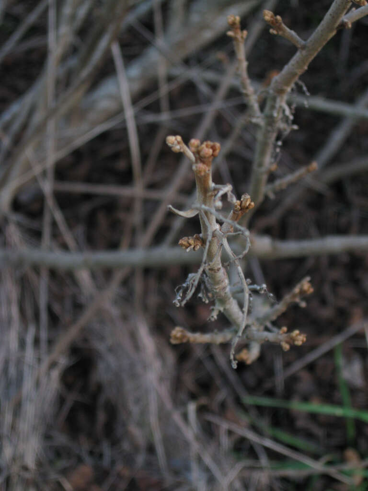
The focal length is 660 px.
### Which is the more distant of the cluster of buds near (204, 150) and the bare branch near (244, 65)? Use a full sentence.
Comparing the bare branch near (244, 65) and the cluster of buds near (204, 150), the more distant object is the bare branch.

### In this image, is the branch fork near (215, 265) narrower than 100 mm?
yes

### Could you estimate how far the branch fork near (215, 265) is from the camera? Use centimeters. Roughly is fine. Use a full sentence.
Measured from the camera, the branch fork near (215, 265) is 23 cm away.

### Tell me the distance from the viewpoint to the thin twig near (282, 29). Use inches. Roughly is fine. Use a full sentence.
The z-distance from the camera to the thin twig near (282, 29) is 10 in.

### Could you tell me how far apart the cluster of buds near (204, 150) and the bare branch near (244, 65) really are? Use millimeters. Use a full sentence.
The distance separating the cluster of buds near (204, 150) and the bare branch near (244, 65) is roughly 101 mm.

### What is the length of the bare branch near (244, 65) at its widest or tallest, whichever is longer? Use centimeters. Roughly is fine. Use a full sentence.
In real life, the bare branch near (244, 65) is about 5 cm long.

